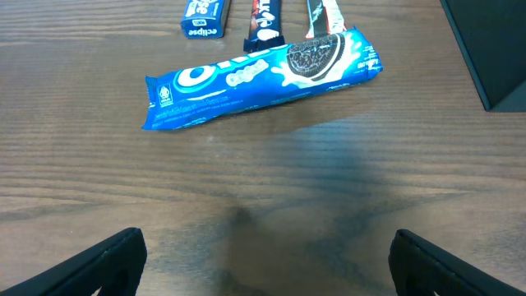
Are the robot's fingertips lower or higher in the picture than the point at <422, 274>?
Higher
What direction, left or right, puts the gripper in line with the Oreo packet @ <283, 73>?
Right
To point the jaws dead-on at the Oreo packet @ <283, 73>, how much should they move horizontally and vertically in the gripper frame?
Right 0.014 metres and up 0.036 metres
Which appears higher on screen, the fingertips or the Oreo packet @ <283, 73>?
The Oreo packet @ <283, 73>
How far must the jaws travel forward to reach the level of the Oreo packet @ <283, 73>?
0.126 metres
